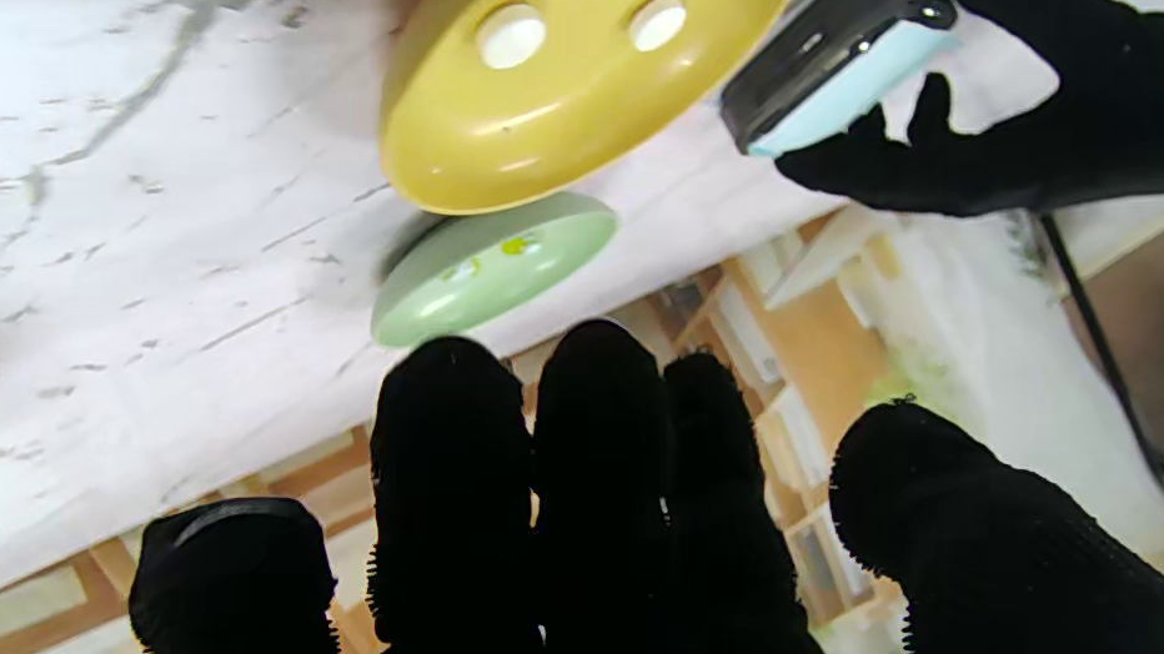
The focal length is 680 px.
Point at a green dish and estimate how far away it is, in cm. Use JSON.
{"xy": [510, 235], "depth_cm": 20.6}
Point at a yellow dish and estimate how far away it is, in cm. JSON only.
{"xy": [553, 64], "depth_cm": 15.9}
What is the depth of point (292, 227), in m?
0.18
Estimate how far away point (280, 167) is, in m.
0.15
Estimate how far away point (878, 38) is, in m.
0.21
